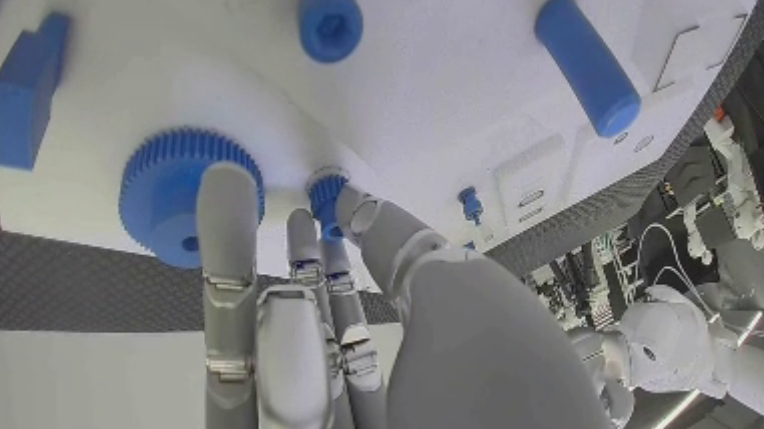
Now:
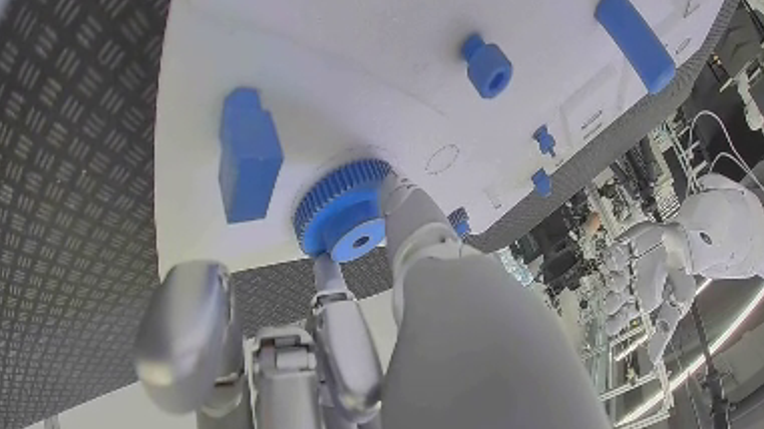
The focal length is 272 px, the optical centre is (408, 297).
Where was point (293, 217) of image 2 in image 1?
[134, 199]
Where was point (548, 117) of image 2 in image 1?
[478, 178]
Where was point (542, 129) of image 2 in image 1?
[469, 191]
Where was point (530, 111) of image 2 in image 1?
[452, 158]
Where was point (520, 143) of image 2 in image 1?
[441, 200]
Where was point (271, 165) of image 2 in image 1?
moved
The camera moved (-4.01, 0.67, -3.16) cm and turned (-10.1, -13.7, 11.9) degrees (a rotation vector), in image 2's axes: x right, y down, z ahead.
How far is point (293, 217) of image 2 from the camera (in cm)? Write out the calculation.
Same point in image 1: (134, 199)
Lens distortion: too large to triangulate
Estimated depth ≈ 12.5 cm
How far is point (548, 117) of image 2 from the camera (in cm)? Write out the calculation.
Same point in image 1: (478, 178)
Lens distortion: too large to triangulate
Estimated depth ≈ 17.6 cm
